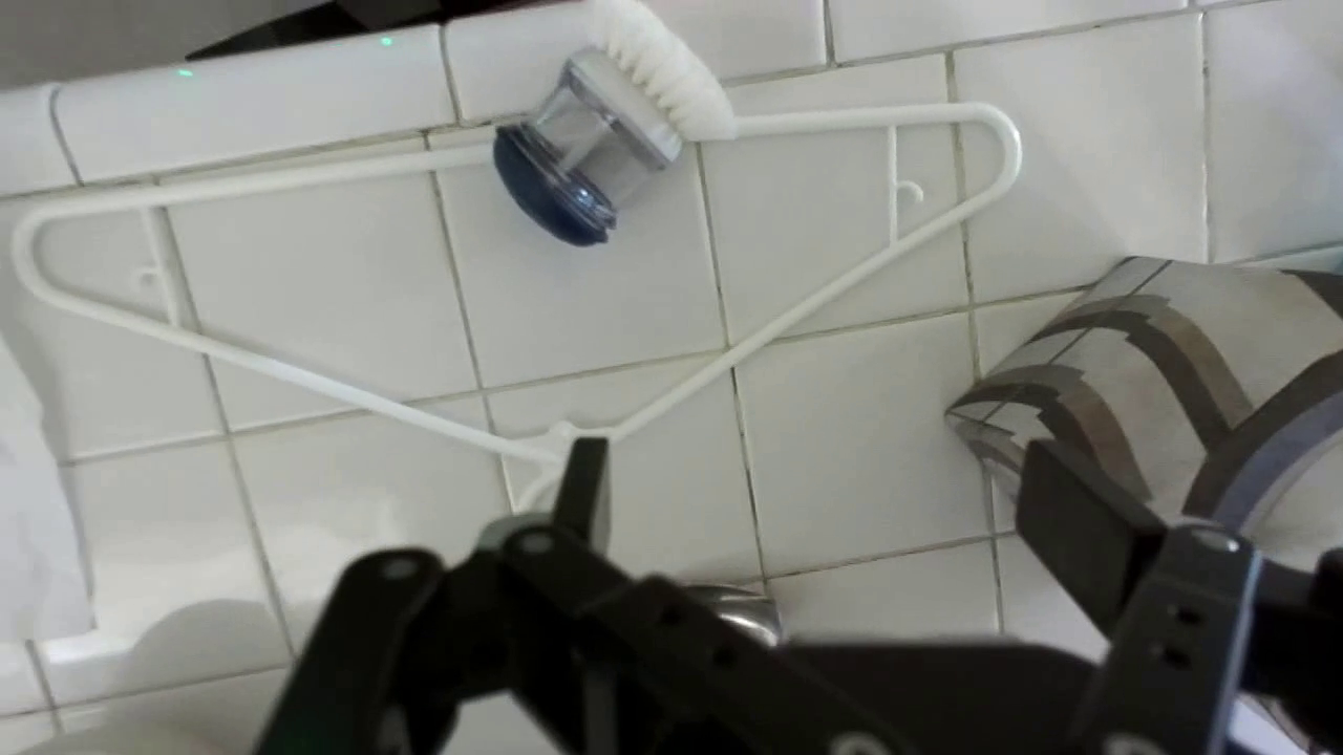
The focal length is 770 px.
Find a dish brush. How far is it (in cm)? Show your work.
Pixel: (597, 147)
Opposite edges: (518, 205), (685, 45)
Size in pixels = sqrt((685 - 518)**2 + (205 - 45)**2) = 231 px
Physical size ~ 8.1 cm
Distance from the camera = focal length * physical size / size in pixels = 770 * 8.1 / 231 = 27.0 cm
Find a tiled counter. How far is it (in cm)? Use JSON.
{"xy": [860, 421], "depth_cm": 35.7}
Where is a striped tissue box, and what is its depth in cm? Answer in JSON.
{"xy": [1143, 367], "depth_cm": 27.8}
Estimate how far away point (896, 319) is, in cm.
34.9
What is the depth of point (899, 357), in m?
0.352
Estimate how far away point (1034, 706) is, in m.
0.085
